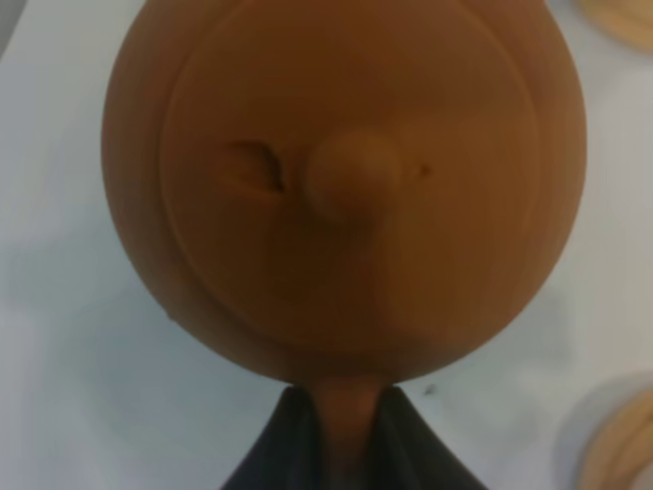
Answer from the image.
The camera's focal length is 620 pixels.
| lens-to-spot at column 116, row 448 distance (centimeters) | 23.3 |
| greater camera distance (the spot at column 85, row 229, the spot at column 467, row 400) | spot at column 85, row 229 |
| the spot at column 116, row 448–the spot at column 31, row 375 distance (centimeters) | 4.6 |
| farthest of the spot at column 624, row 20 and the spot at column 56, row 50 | spot at column 56, row 50 |
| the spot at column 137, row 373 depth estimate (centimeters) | 22.9 |
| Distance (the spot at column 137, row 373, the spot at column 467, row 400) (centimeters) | 11.9 |
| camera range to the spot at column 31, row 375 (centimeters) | 24.3 |
